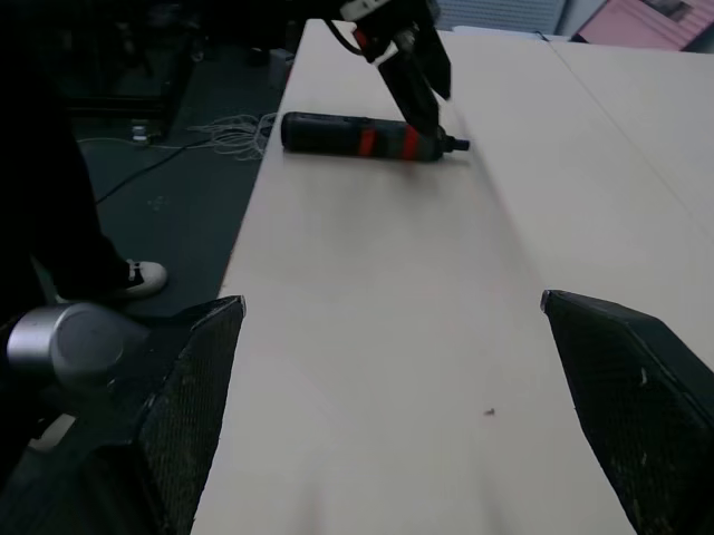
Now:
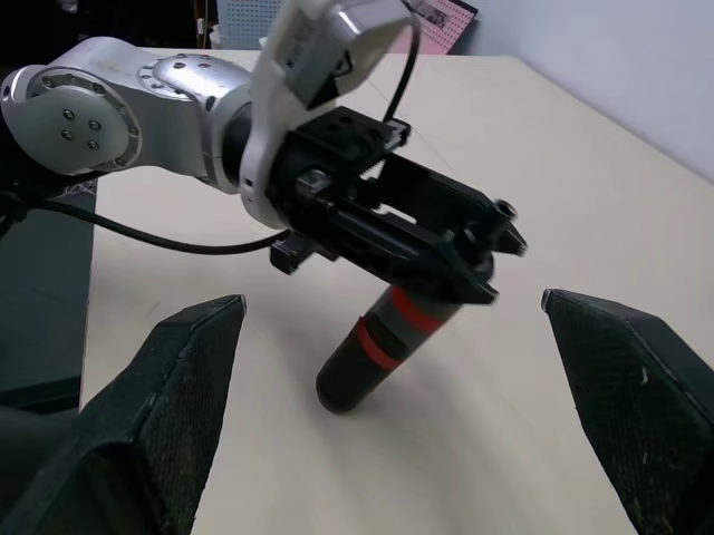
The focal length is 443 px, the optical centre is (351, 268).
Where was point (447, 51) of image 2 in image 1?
[681, 48]
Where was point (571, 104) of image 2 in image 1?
out of view
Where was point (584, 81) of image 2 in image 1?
out of view
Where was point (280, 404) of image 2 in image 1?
[400, 413]
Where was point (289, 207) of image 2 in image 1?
moved
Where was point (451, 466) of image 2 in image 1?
out of view
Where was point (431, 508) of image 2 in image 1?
out of view
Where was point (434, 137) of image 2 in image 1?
[650, 143]
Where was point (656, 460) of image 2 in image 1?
on the gripper
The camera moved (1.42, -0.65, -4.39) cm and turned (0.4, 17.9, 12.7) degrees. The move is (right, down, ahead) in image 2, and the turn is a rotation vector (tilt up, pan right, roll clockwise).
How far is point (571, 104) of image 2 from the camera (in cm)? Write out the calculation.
Same point in image 1: out of view, so can't triangulate
Depth by eye ~ 72.3 cm
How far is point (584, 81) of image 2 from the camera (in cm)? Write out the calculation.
Same point in image 1: out of view, so can't triangulate
Depth by eye ~ 73.6 cm
